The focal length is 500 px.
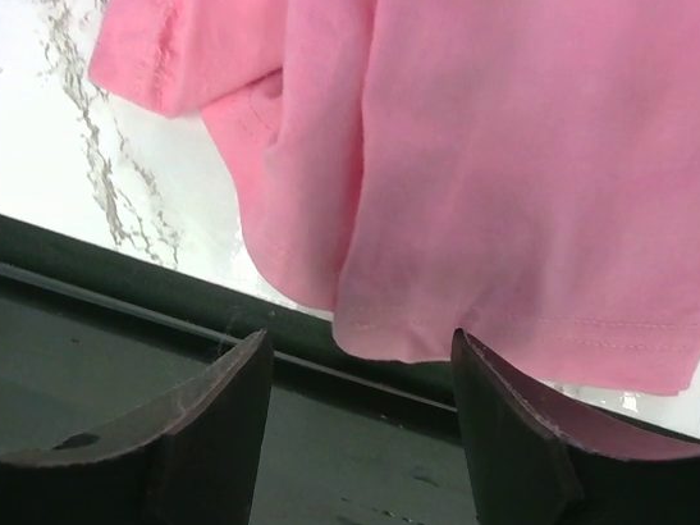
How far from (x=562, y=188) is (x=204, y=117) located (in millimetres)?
103

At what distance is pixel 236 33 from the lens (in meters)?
0.130

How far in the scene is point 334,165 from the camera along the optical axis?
0.416ft

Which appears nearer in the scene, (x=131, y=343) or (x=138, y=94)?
(x=138, y=94)

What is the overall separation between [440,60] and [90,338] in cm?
15.0

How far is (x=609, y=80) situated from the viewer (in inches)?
4.94

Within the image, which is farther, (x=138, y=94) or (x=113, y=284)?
(x=113, y=284)

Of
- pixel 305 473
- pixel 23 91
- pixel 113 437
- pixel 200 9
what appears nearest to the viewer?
pixel 113 437

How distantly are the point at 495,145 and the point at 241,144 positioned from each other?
0.233 ft

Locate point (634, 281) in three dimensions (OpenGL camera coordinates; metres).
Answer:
(0.081, -0.005, -0.138)

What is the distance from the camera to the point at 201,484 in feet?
0.281

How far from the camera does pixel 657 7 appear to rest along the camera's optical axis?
0.122m

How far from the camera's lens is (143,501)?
0.212 ft

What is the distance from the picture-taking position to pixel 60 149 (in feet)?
0.537

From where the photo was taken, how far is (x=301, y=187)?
129 millimetres

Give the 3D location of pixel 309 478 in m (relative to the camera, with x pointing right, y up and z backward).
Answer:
(-0.015, -0.079, -0.181)

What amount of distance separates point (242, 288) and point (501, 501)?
0.105m

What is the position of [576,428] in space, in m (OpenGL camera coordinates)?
(0.036, -0.026, -0.077)

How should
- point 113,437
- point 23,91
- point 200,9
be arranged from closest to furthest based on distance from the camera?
1. point 113,437
2. point 200,9
3. point 23,91

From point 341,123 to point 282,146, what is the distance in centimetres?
1.5

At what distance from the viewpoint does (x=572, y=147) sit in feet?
0.421

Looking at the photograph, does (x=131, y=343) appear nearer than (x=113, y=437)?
No
